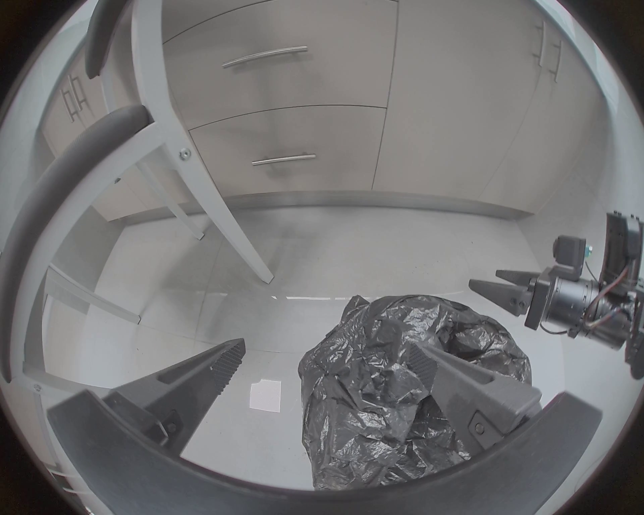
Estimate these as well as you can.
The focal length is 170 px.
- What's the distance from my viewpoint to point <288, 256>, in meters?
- 0.50 meters.
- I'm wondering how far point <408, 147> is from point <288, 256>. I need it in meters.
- 0.43 meters.
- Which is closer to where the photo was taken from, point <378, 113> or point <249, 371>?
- Point <378, 113>.
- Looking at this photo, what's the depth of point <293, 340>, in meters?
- 0.38 meters.
